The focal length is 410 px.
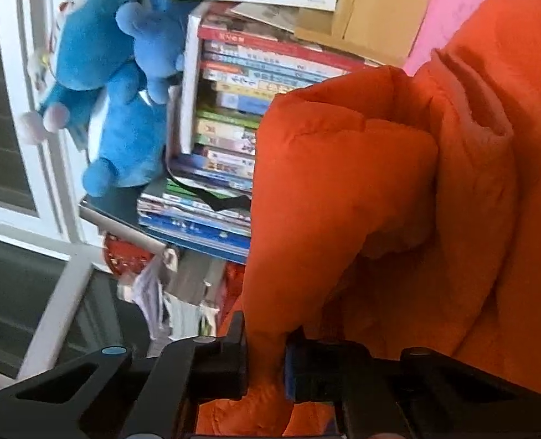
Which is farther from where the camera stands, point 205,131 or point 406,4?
point 205,131

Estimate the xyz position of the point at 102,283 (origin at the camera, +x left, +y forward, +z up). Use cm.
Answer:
(44.0, 101.7, -16.8)

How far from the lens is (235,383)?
0.091 metres

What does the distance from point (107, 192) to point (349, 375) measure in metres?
0.617

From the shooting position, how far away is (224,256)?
63.1cm

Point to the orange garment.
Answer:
(453, 204)

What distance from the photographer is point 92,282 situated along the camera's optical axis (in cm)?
100.7

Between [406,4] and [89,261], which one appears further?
[89,261]

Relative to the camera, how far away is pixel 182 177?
0.576 meters

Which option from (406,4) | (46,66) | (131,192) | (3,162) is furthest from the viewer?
(3,162)

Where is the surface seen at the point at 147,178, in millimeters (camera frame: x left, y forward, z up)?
(183, 597, 61)

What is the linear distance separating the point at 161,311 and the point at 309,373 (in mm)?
676

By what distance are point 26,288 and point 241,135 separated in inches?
37.67

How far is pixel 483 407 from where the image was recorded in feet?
0.203

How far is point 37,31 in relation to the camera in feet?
1.916

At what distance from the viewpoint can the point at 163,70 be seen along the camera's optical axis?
0.484m

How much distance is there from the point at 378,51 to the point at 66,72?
38.2 cm

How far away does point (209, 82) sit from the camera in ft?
1.626
